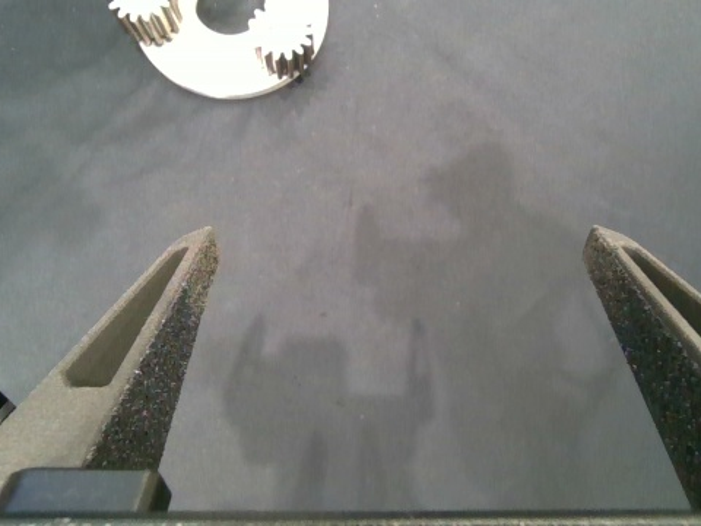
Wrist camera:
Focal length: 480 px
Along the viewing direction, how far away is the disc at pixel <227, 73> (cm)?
~32.8 centimeters.
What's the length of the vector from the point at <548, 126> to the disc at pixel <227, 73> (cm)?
~23.3 centimeters.
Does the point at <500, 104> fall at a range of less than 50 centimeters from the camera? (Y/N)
Y.
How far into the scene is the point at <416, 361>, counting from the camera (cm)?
~31.5 centimeters.
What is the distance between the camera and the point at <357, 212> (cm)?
~32.7 centimeters.
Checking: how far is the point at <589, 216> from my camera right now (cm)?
~33.8 centimeters.
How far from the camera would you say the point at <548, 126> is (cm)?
~34.5 centimeters.
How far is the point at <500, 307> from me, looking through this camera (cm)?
~32.4 centimeters.
